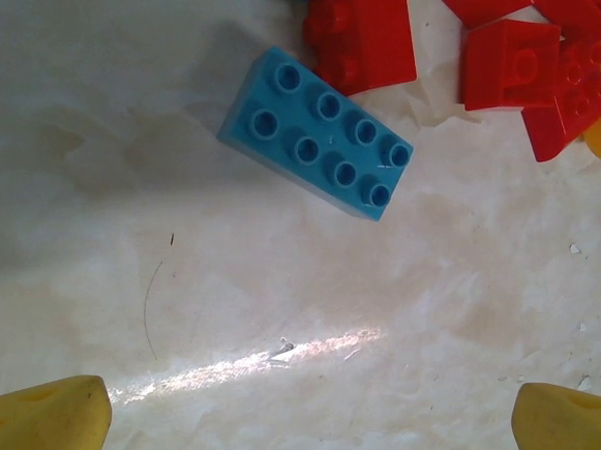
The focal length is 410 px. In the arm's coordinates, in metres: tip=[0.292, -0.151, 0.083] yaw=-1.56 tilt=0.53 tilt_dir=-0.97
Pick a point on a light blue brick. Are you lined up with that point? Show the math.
Light blue brick: pixel (316, 135)
Where the gripper would land: (231, 312)
Error right in the image ≈ 0.025 m
Error up in the image ≈ 0.065 m
Image right, in the arm's axes = (cos(yaw), sin(yaw)) = (cos(-1.56), sin(-1.56)) = (0.011, -1.000)
Image up, in the arm's axes = (-sin(yaw), cos(yaw)) = (1.000, 0.011)
Move = error right × image right + error up × image up = 0.025 × (0.011, -1.000) + 0.065 × (1.000, 0.011) = (0.065, -0.024) m
Goal = tip + move = (0.292, -0.151) + (0.065, -0.024) = (0.357, -0.175) m
Distance to move = √(0.065² + (-0.024)²) = 0.069 m
Lined up (within 0.02 m)? 0.069 ≥ 0.02, so no
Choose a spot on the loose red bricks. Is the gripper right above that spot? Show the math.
Loose red bricks: pixel (362, 41)
Where the gripper would land: (231, 312)
Error right in the image ≈ 0.034 m
Error up in the image ≈ 0.092 m
Image right, in the arm's axes = (cos(yaw), sin(yaw)) = (cos(-1.56), sin(-1.56)) = (0.011, -1.000)
Image up, in the arm's axes = (-sin(yaw), cos(yaw)) = (1.000, 0.011)
Move = error right × image right + error up × image up = 0.034 × (0.011, -1.000) + 0.092 × (1.000, 0.011) = (0.092, -0.033) m
Goal = tip + move = (0.292, -0.151) + (0.092, -0.033) = (0.384, -0.184) m
Distance to move = √(0.092² + (-0.033)²) = 0.098 m
Lined up (within 0.02 m)? 0.098 ≥ 0.02, so no
